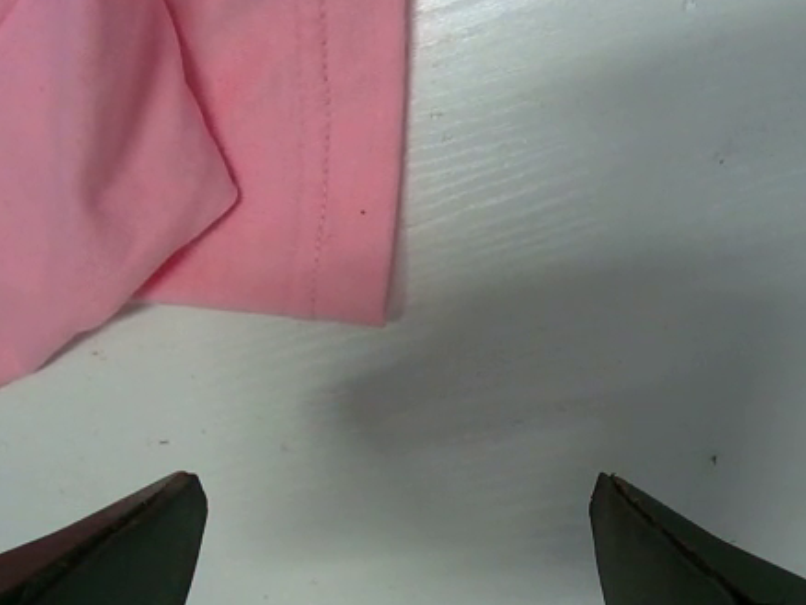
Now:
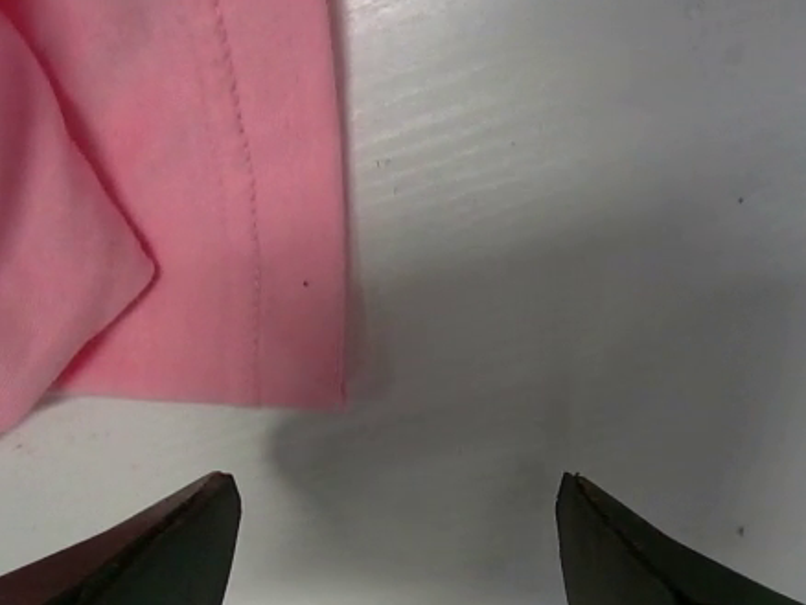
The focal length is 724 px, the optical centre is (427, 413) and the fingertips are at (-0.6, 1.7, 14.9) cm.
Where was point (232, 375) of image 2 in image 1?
[294, 290]
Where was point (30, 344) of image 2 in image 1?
[132, 245]
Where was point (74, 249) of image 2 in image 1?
[179, 167]
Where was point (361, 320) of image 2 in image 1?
[404, 249]
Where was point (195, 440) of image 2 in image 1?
[254, 351]
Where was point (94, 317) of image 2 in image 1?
[185, 229]
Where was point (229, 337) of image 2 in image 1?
[294, 255]
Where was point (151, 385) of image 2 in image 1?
[226, 294]
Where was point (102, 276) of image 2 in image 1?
[196, 194]
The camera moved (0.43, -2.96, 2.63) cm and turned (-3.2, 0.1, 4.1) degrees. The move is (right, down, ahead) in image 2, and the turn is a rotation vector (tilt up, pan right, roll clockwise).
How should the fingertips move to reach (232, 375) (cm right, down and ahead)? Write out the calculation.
In image 1: (294, 290)
Lens distortion: small
With the camera's turn undone = (294, 290) rotated by (3.2, -0.1, -4.1) degrees = (281, 258)
Parallax in y = 258 - 375 = -117 px
Pixels from centre = 258 - 413 = -155 px
Depth = (focal length * move down - pixels from centre * move ahead) / parallax = (724 * (-2.96) - (-155) * 2.63) / (-117) = (-2143.04 - (-407.65)) / (-117) = -1735.39 / (-117) = 14.8 cm
Right of the camera = (x - centre x) * depth / focal length = (232 - 427) * 14.8 / 724 = -4.0 cm
Down from the camera = (y - centre y) * depth / focal length = (375 - 413) * 14.8 / 724 = -0.8 cm
Offset = (right, down, depth) - fingertips = (-4.0, -0.8, 14.8) - (-0.6, 1.7, 14.9) = (-3.4, -2.5, -0.1) cm
Between the fingers? no
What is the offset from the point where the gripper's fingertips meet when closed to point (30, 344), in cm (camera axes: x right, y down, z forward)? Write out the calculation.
In image 1: (132, 245)
Lens distortion: small
With the camera's turn undone = (132, 245) rotated by (3.2, -0.1, -4.1) degrees = (114, 224)
Parallax in y = 224 - 344 = -120 px
Pixels from centre = 224 - 413 = -189 px
Depth = (focal length * move down - pixels from centre * move ahead) / parallax = (724 * (-2.96) - (-189) * 2.63) / (-120) = (-2143.04 - (-497.07)) / (-120) = -1645.97 / (-120) = 13.7 cm
Right of the camera = (x - centre x) * depth / focal length = (30 - 427) * 13.7 / 724 = -7.5 cm
Down from the camera = (y - centre y) * depth / focal length = (344 - 413) * 13.7 / 724 = -1.3 cm
Offset = (right, down, depth) - fingertips = (-7.5, -1.3, 13.7) - (-0.6, 1.7, 14.9) = (-6.9, -3.0, -1.2) cm
Between the fingers? no
